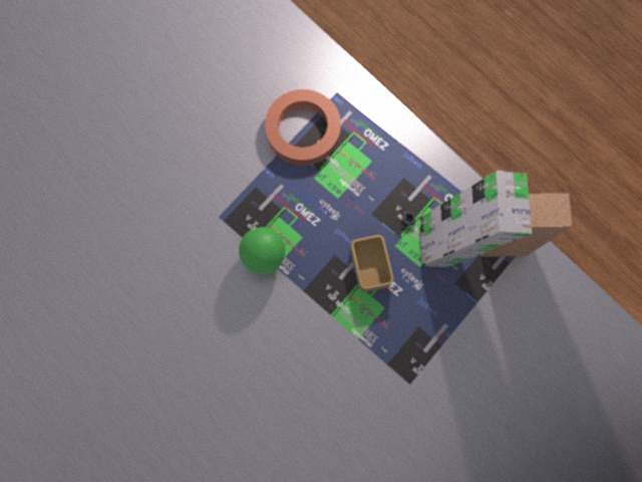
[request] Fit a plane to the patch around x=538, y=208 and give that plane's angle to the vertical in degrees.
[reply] 90 deg
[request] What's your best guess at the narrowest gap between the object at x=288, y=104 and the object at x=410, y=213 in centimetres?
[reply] 15 cm
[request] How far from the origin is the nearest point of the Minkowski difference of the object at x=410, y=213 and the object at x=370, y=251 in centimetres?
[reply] 4 cm
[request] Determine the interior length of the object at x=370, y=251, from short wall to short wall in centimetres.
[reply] 7 cm
